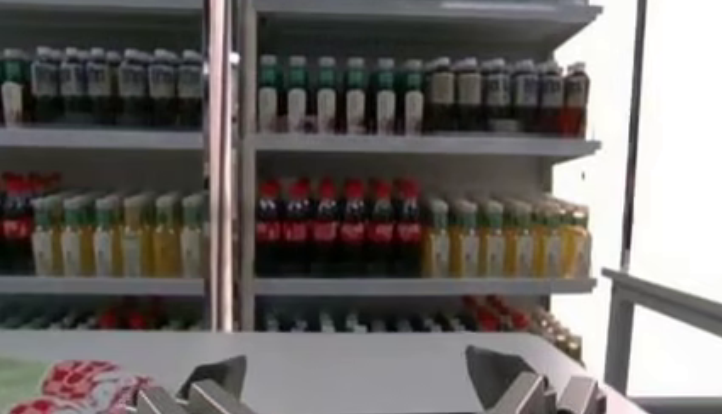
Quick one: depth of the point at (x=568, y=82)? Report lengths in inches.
57.3in
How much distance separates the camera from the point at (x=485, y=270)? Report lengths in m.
1.434m
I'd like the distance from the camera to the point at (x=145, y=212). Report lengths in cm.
139.5cm
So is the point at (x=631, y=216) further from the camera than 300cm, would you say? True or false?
false
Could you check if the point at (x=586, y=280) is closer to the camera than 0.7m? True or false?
false
